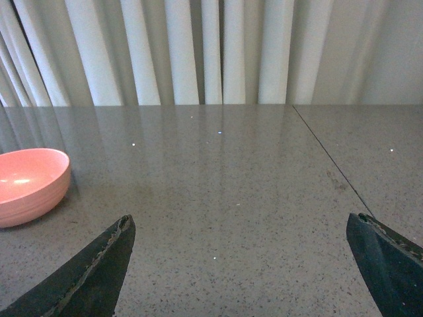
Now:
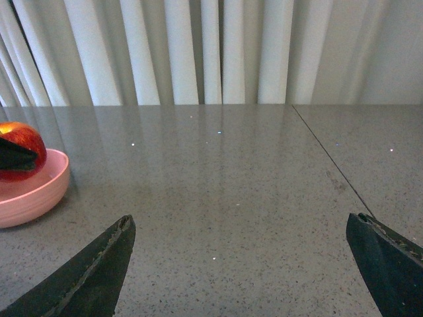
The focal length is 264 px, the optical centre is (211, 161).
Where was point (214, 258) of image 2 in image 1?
[214, 258]
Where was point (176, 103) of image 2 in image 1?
[176, 103]
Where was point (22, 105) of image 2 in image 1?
[23, 105]
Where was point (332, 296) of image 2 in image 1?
[332, 295]
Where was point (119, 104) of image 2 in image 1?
[120, 104]
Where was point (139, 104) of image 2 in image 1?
[140, 104]
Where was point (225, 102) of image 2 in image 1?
[225, 102]
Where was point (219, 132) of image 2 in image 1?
[220, 132]
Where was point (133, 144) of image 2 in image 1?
[133, 144]
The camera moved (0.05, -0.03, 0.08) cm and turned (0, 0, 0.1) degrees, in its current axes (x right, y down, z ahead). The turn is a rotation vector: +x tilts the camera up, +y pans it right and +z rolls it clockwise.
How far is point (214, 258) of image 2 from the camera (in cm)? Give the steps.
In image 1: (214, 258)
Lens distortion: small
Corrected for the turn = (214, 258) rotated by (0, 0, -0.1) degrees = (214, 258)
Parallax in x = 214 - 214 = 0 px, too small to triangulate
Depth: about 27.5 cm
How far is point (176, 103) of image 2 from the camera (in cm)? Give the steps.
In image 1: (176, 103)
Lens distortion: small
Corrected for the turn = (176, 103) rotated by (0, 0, -0.1) degrees = (176, 103)
Parallax in x = 176 - 176 = 0 px, too small to triangulate
Depth: about 72.9 cm
